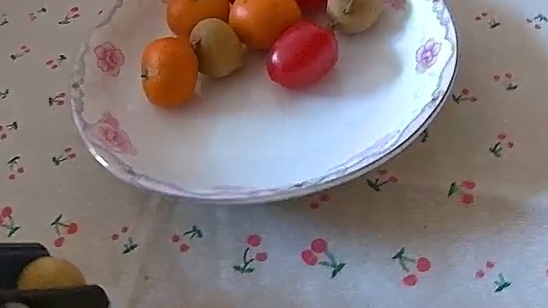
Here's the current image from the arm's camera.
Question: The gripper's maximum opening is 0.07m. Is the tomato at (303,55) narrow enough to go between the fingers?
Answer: yes

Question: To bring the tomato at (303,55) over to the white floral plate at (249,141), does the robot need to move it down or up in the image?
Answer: down

